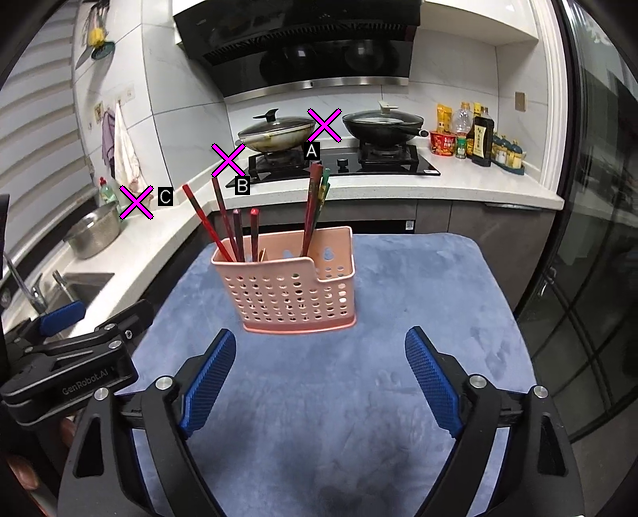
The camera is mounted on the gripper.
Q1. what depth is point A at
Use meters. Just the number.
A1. 1.078

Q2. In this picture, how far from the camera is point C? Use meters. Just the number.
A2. 0.769

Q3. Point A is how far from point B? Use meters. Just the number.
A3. 0.512

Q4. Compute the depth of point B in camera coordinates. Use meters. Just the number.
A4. 1.107

